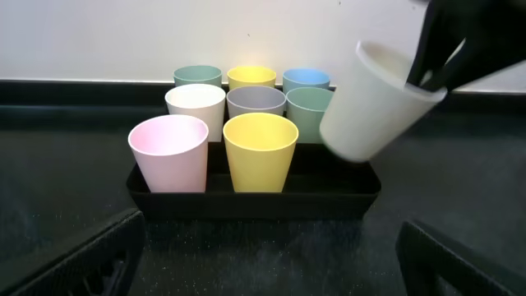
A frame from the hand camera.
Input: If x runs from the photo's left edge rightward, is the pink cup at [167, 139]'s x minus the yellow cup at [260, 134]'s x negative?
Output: yes
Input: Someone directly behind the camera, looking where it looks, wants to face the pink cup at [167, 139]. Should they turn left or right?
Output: left
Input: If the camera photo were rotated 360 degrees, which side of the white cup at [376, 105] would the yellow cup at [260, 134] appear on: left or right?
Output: left
